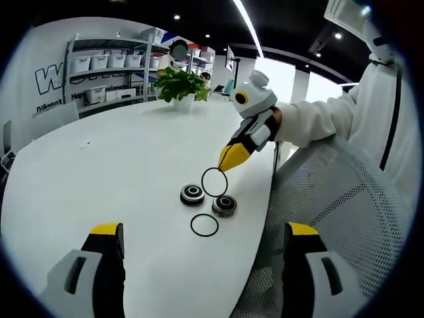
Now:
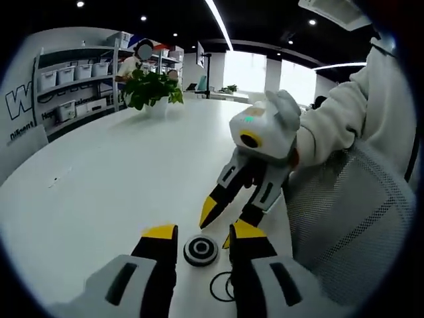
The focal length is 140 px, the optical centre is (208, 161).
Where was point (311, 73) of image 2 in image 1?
[337, 89]
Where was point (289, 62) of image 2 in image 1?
[317, 75]
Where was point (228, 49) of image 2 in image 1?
[258, 55]
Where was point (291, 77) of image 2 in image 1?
[317, 90]
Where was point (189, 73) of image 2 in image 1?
[218, 75]
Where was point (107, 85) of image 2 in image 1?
[138, 76]
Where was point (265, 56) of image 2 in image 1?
[294, 67]
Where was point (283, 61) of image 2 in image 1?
[311, 73]
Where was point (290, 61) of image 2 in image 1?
[318, 74]
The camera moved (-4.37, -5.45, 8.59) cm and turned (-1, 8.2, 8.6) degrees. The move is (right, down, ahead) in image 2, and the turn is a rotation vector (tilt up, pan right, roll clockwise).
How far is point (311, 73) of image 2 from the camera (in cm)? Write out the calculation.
Same point in image 1: (337, 89)
Lens distortion: too large to triangulate
Depth by eye ~ 369.3 cm
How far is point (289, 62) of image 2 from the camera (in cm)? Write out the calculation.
Same point in image 1: (317, 75)
Lens distortion: too large to triangulate
Depth by eye ~ 380.6 cm
